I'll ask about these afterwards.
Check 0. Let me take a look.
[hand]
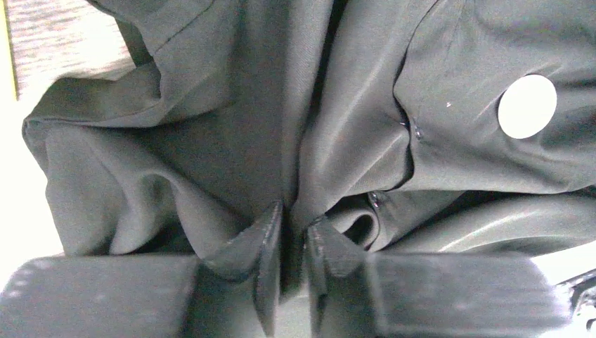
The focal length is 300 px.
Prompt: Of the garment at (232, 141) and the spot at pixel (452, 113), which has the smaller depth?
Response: the garment at (232, 141)

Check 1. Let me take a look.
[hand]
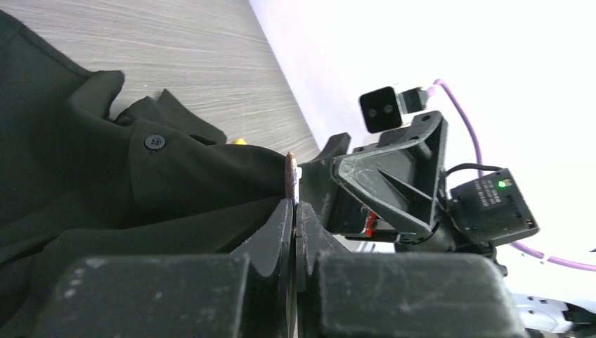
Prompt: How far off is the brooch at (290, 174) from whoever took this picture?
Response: approximately 16.4 cm

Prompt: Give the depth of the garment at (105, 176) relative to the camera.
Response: approximately 28.1 cm

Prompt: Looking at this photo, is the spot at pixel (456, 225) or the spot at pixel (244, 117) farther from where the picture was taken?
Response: the spot at pixel (244, 117)

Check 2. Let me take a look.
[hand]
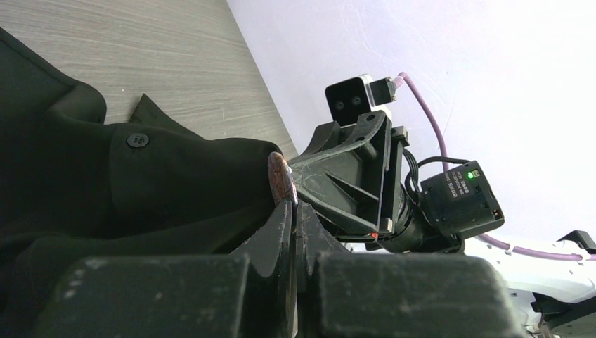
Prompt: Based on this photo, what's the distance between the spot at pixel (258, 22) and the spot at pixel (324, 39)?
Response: approximately 17.7 cm

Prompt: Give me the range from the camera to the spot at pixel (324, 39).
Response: approximately 71.8 cm

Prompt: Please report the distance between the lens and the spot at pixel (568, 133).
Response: approximately 60.9 cm

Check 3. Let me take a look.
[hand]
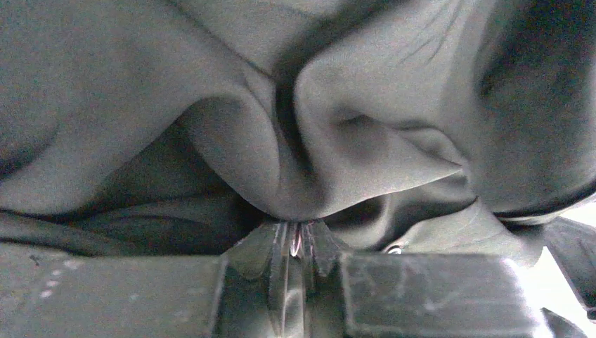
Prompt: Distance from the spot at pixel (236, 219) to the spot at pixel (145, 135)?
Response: approximately 5.4 cm

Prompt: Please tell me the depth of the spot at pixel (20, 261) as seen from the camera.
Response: approximately 9.2 cm

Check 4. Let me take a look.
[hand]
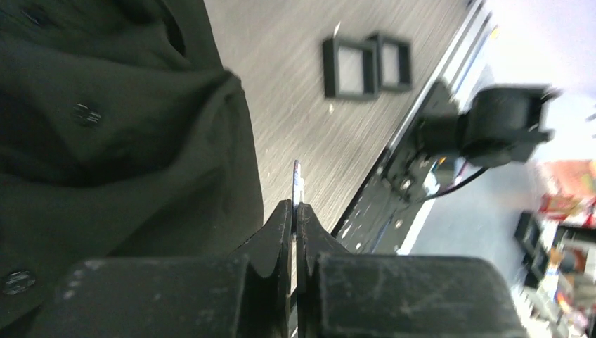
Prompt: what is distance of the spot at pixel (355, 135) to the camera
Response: approximately 37.3 cm

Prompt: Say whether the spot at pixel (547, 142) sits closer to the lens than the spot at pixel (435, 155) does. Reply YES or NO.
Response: YES

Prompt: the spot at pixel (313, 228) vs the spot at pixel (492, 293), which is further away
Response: the spot at pixel (313, 228)

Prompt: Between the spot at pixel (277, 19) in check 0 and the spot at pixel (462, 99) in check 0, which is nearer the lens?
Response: the spot at pixel (277, 19) in check 0

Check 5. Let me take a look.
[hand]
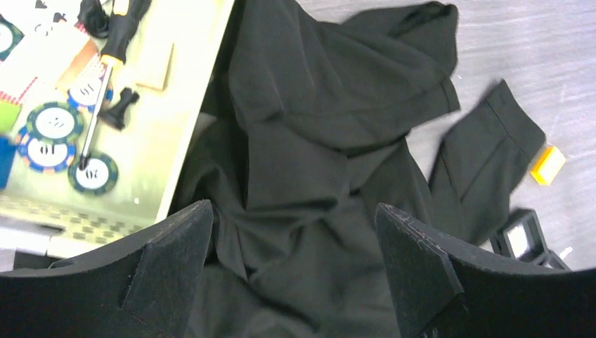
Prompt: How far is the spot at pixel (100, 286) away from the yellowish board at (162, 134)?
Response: approximately 24.2 cm

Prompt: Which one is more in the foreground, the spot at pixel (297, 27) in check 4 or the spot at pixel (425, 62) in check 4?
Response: the spot at pixel (297, 27) in check 4

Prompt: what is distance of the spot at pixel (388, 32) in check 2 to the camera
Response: approximately 67.2 cm

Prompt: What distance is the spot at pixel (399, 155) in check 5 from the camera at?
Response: approximately 33.8 cm

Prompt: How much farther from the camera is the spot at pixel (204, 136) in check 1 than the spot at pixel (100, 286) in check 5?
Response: 38.1 cm

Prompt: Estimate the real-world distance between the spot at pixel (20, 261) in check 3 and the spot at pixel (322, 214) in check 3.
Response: approximately 9.9 cm

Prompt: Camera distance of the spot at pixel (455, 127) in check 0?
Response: approximately 20.8 cm

